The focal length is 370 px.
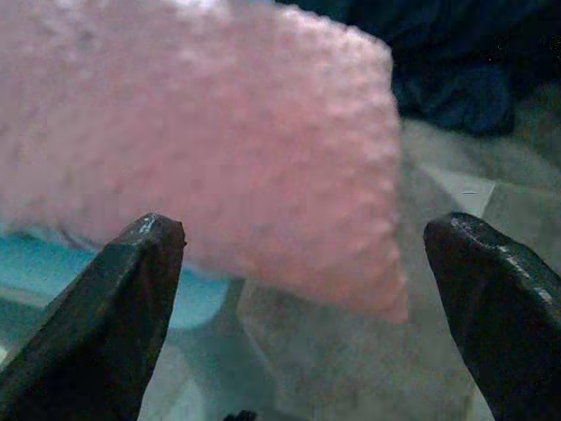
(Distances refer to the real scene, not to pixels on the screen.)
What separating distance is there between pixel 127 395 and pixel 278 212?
0.387ft

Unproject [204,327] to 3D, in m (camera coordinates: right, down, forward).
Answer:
(-0.043, 0.067, 0.207)

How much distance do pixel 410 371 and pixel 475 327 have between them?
45.5 centimetres

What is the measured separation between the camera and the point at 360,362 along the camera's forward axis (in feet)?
1.577

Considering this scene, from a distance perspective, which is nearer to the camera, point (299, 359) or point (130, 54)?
point (130, 54)

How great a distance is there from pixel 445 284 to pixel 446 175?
2.049ft

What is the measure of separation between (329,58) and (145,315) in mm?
210

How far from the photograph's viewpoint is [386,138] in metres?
0.210

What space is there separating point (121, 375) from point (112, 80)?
181 mm

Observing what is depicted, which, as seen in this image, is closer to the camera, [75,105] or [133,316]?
[133,316]

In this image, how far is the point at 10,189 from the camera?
0.184 meters

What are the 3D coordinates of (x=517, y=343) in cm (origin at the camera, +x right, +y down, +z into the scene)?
(4.3, 2.4, 6.7)

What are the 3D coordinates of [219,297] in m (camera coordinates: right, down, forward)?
(-0.035, 0.050, 0.209)

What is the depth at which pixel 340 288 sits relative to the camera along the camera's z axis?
177 millimetres

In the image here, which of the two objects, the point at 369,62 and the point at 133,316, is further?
the point at 369,62

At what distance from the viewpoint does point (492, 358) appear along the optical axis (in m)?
0.074

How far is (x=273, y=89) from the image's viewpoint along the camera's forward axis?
20.7 cm

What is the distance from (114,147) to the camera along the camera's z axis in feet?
0.608

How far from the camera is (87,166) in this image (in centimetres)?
18.3

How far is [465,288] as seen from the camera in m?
0.082

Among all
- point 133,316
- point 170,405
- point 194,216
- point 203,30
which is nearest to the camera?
point 133,316

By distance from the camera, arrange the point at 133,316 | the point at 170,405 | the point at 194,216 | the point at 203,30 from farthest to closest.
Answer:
the point at 170,405, the point at 203,30, the point at 194,216, the point at 133,316

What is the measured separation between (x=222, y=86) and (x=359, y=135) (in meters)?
0.081
